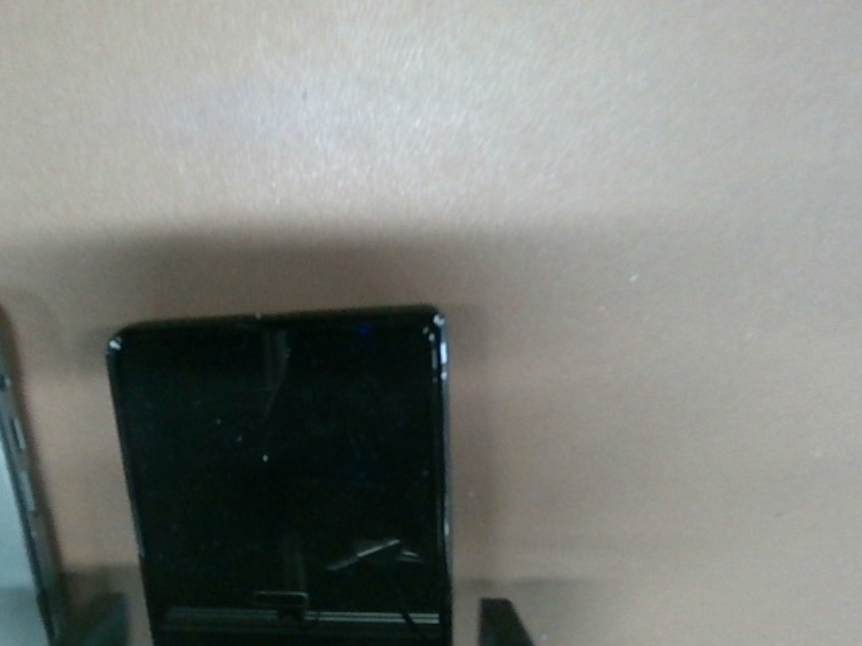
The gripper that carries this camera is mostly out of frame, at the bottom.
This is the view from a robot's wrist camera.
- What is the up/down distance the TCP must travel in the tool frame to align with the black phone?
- up 1.3 inches
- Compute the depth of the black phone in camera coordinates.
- 5.5 inches
